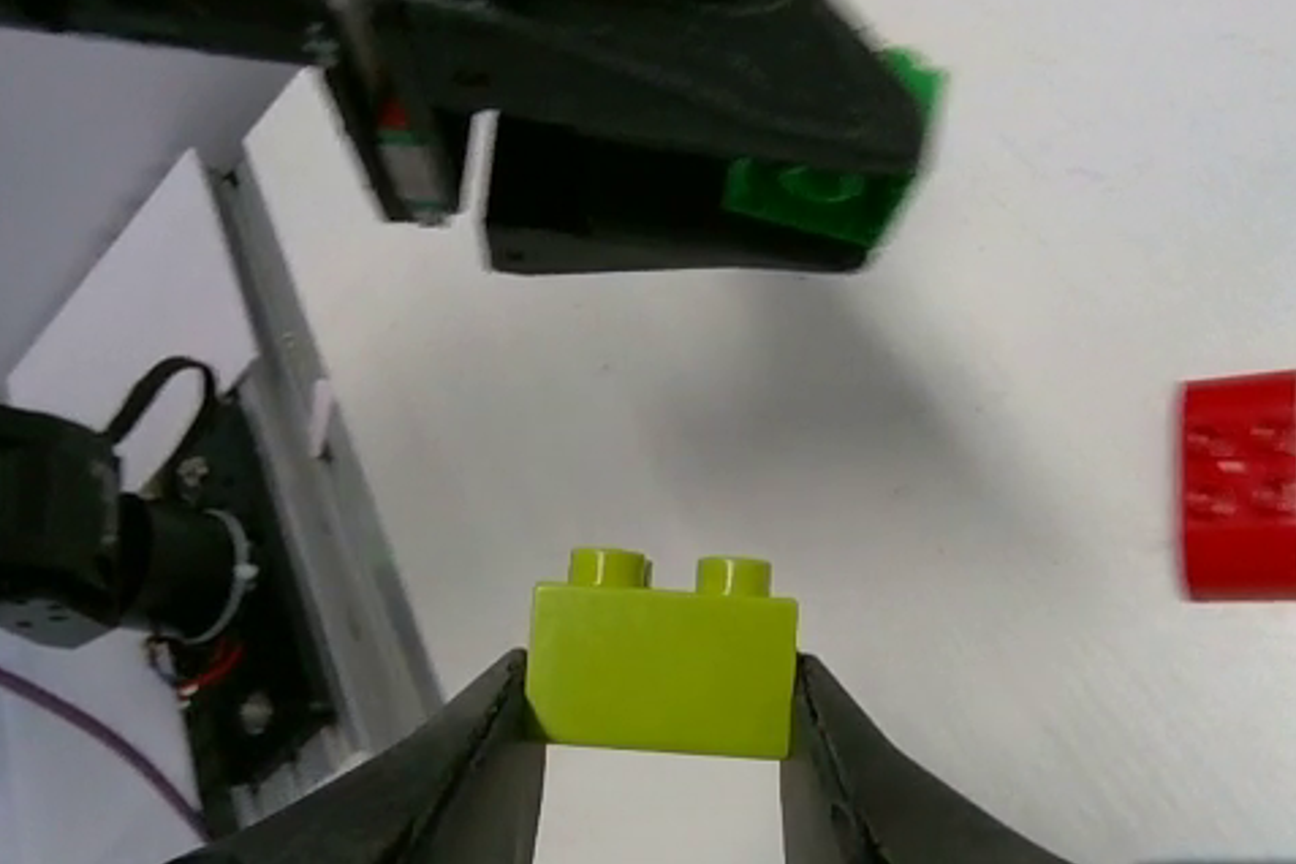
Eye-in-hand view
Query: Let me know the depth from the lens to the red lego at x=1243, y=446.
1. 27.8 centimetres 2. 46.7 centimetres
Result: 1
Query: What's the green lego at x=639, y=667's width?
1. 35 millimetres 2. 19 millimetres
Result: 2
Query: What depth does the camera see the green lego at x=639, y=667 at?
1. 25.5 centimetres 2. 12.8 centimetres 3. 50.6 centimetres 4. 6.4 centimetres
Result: 2
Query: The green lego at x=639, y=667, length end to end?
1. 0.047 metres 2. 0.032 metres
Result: 2
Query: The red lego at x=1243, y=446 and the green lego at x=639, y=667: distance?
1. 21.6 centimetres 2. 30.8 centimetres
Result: 1
